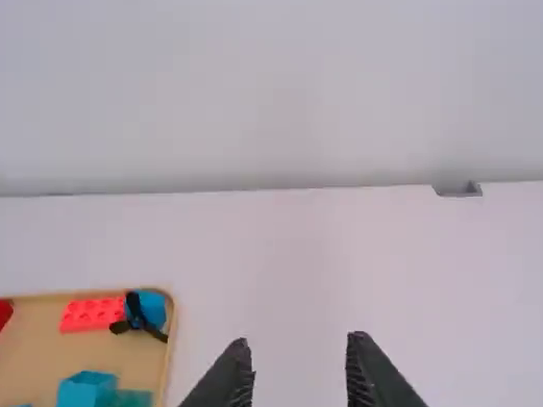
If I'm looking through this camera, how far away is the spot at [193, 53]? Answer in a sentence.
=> From the viewpoint of this photo, the spot at [193, 53] is 50.1 centimeters away.
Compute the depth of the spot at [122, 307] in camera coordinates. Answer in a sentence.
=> The z-distance from the camera to the spot at [122, 307] is 40.9 centimeters.
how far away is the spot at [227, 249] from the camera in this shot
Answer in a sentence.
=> In this image, the depth of the spot at [227, 249] is roughly 48.7 centimeters.
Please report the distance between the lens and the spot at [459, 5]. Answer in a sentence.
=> Seen from the camera, the spot at [459, 5] lies at a depth of 46.0 centimeters.
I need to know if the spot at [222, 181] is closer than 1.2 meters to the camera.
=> Yes.
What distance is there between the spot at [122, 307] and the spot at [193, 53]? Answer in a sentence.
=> A string stretched from the spot at [122, 307] to the spot at [193, 53] would measure 30.4 centimeters.
